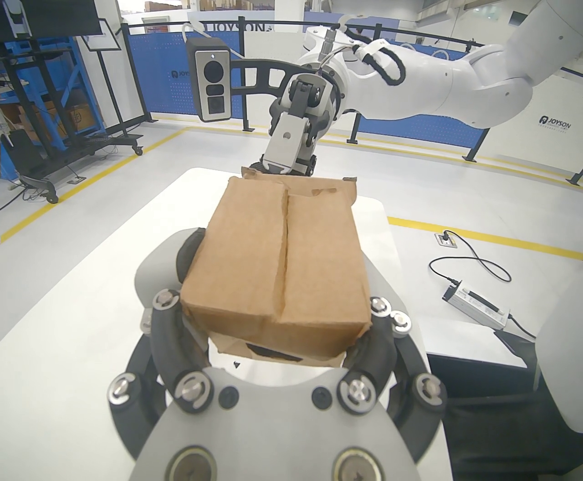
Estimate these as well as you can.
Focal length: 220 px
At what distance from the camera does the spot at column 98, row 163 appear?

2070mm

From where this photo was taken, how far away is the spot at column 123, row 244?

418mm

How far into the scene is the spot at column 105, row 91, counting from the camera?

2434mm

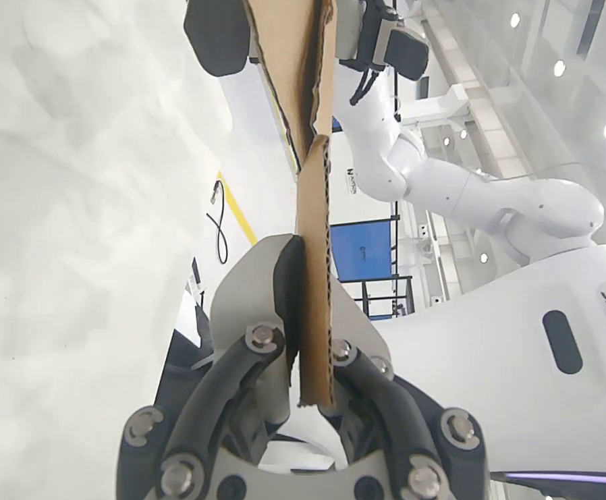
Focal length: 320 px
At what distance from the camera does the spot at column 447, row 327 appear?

417mm

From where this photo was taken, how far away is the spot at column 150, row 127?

398mm

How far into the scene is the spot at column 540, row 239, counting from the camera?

472mm

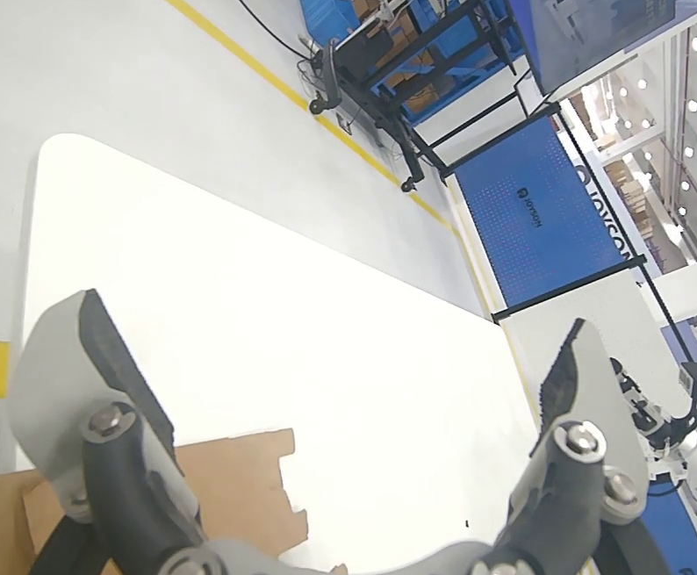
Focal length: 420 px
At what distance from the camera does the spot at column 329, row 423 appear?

359mm

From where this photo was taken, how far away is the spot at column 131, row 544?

62mm

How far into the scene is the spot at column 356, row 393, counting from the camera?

411mm

